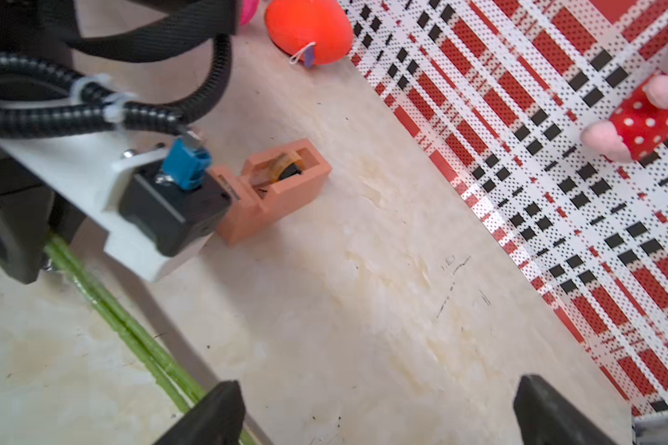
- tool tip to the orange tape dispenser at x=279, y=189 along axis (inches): 8.3
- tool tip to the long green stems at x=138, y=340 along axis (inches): 3.2
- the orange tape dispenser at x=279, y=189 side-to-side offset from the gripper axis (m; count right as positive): -0.092
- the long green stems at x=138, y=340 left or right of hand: left
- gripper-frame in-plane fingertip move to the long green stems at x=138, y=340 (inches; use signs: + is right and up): -5.8, -2.2
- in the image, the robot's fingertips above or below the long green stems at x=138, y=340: below
